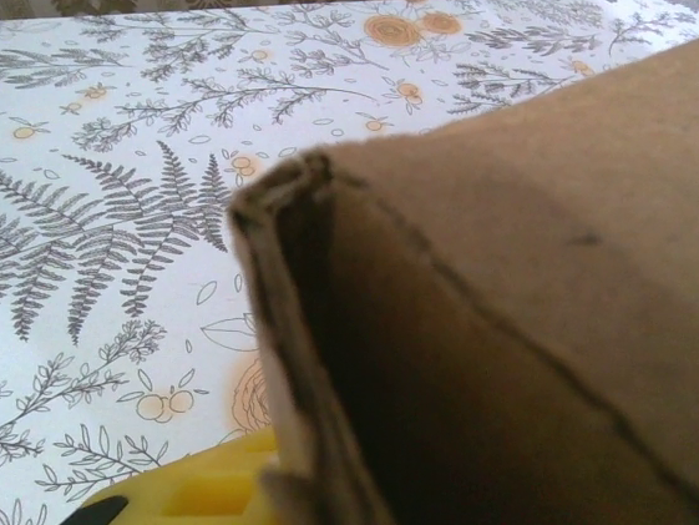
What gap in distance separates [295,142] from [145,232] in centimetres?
9.1

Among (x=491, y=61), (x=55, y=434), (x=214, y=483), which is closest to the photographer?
(x=214, y=483)

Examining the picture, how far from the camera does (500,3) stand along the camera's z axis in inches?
14.91

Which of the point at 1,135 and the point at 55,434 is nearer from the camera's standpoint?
the point at 55,434

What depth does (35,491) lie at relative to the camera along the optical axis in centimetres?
15.6

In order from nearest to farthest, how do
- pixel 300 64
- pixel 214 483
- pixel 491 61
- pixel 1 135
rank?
pixel 214 483 < pixel 1 135 < pixel 300 64 < pixel 491 61

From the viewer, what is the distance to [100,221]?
0.714 ft

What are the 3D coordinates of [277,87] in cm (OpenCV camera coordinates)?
(-4.2, -10.2, 28.5)

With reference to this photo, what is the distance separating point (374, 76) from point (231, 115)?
95 mm

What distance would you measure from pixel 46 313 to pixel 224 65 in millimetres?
176

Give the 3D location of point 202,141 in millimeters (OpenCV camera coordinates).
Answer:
(-76, -62, 253)

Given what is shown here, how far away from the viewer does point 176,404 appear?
0.18m

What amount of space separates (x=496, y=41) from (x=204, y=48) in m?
0.20

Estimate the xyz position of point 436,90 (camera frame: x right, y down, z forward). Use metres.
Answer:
(0.055, -0.108, 0.302)

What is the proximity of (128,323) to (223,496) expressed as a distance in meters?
0.14

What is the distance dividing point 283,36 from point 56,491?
276 millimetres

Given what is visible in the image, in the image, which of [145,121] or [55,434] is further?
[145,121]

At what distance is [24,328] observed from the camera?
186 millimetres

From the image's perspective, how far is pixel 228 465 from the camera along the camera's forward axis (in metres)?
0.07

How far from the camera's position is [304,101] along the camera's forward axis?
0.28 meters

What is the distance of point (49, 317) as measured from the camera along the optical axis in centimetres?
18.9

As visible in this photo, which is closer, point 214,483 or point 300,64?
point 214,483

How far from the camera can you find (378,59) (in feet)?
1.03
